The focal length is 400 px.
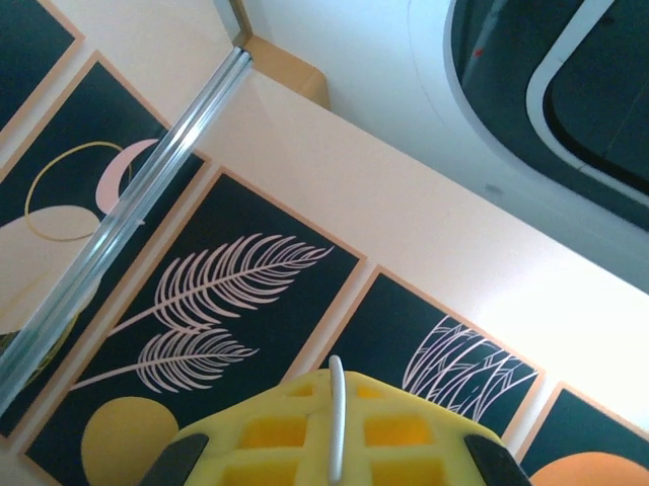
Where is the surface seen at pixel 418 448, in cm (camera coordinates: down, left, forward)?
(3.2, -1.5, 6.2)

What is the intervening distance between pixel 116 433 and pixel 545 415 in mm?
726

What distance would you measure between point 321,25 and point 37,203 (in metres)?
2.41

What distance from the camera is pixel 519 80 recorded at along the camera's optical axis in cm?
205.1

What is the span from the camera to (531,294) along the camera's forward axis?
669 mm

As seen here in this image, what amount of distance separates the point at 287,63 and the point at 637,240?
8.903 ft

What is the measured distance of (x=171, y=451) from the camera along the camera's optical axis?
0.06 metres

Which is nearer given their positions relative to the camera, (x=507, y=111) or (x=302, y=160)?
(x=302, y=160)

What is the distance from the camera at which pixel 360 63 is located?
8.734 feet

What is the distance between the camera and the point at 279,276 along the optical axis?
0.72 meters

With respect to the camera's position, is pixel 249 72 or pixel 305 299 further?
pixel 249 72

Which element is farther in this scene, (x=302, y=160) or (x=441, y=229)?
(x=302, y=160)

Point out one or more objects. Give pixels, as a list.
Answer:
- white cable (343, 415)

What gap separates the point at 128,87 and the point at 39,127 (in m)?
0.14

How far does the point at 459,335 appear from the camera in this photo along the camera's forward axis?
67.1 centimetres

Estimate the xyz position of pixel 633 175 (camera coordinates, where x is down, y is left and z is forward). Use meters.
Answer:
(-0.366, -1.631, 2.084)

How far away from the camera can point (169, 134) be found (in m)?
0.74

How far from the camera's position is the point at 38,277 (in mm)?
665
